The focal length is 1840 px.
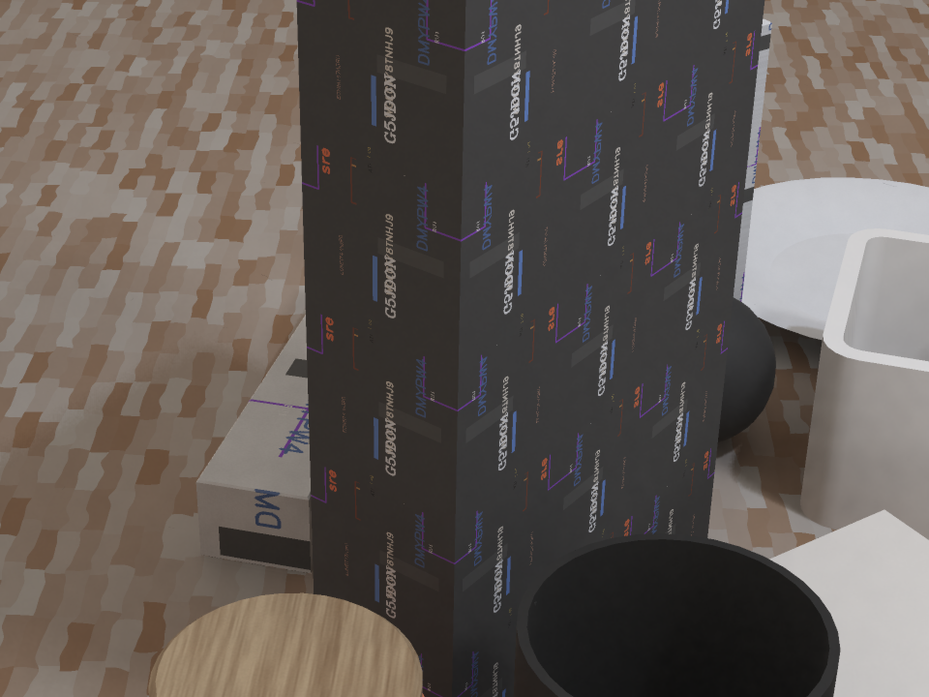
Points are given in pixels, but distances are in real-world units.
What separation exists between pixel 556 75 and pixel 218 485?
0.824 feet

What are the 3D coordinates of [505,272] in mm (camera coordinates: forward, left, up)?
(531, -12, 22)

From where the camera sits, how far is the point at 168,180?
100.8 centimetres

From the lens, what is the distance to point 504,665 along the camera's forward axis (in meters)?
0.61

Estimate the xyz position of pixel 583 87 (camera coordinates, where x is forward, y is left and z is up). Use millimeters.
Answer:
(532, -34, 75)

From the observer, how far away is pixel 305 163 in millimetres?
531

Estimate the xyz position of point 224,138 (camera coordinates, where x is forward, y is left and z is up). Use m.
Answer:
(1.057, 0.137, 0.120)

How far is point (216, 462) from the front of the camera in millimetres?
710

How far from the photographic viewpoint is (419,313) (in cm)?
52.7

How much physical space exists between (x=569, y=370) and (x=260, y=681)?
5.98 inches

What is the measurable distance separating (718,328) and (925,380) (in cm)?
9.1

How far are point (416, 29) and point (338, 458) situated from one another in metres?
0.15

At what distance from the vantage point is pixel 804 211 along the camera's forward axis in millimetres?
965

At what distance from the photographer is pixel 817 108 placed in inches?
43.72

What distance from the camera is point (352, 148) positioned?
0.52 metres

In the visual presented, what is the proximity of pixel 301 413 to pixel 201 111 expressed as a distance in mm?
396

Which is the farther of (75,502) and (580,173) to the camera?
(75,502)

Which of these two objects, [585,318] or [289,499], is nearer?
[585,318]

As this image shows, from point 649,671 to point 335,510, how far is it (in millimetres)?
112

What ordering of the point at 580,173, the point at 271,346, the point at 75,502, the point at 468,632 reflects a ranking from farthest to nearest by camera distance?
the point at 271,346 > the point at 75,502 > the point at 468,632 > the point at 580,173

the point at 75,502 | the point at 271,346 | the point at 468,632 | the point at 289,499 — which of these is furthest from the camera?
the point at 271,346

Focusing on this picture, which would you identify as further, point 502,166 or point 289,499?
point 289,499

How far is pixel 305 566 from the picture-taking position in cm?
70.8
